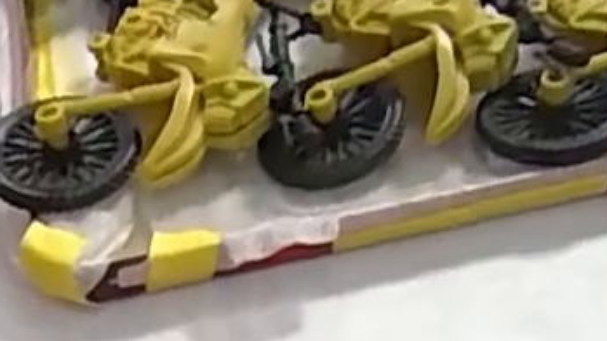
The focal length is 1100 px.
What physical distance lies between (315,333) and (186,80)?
2.73 inches

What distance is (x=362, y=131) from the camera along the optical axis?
278 millimetres

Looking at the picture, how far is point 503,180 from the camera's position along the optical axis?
26.1 centimetres

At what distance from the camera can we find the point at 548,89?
268mm

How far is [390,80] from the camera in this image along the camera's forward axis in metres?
0.28

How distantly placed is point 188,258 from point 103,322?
25mm

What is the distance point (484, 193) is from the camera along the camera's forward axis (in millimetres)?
259

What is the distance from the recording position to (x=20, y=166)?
270mm

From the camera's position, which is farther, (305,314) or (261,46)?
(261,46)

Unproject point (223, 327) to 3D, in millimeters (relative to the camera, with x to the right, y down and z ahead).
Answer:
(-18, 36, 252)

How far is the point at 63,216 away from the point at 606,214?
0.13 metres

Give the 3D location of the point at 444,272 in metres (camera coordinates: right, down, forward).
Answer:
(0.033, 0.024, 0.259)

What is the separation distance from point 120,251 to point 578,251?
107 millimetres

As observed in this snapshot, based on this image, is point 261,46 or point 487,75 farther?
point 261,46

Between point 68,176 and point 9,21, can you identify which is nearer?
point 68,176

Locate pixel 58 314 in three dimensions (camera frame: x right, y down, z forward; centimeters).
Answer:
(-5.7, 3.4, 25.9)

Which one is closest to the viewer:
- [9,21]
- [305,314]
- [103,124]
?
[305,314]

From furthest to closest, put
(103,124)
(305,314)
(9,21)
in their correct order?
(9,21) → (103,124) → (305,314)

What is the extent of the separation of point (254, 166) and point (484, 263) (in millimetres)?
62

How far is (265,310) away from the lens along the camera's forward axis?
0.26 meters

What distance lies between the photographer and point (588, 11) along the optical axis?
0.954 feet

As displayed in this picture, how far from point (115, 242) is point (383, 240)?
0.06 meters

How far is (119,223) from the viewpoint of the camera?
263mm
